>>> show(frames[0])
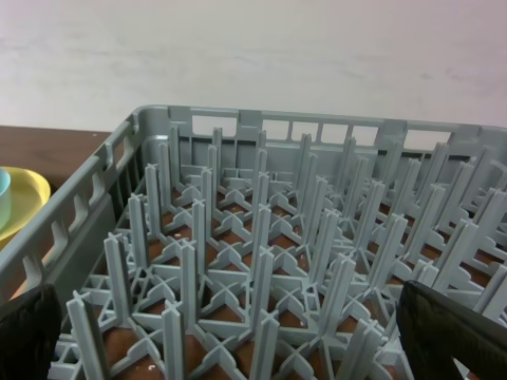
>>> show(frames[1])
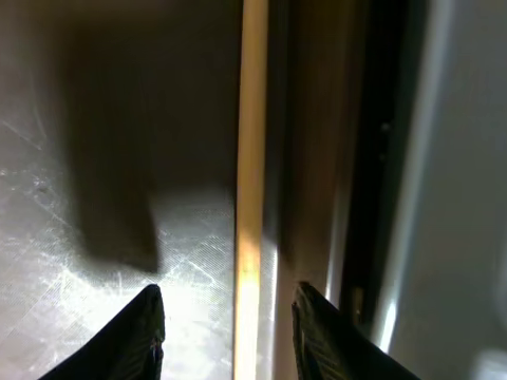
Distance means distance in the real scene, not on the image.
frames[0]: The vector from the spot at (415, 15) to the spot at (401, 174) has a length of 10 inches.
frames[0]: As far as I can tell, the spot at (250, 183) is 18 inches from the camera.
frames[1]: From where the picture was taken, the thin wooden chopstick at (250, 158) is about 4 inches away.
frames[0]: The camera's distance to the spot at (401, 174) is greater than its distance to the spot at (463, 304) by 6 inches.
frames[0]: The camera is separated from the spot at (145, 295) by 11 inches.
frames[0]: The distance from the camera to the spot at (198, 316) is 11 inches.
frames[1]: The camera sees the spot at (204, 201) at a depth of 4 inches.
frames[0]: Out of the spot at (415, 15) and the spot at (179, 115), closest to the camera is the spot at (179, 115).
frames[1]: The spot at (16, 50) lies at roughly 3 inches from the camera.
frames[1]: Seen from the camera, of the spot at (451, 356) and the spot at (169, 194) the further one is the spot at (169, 194).
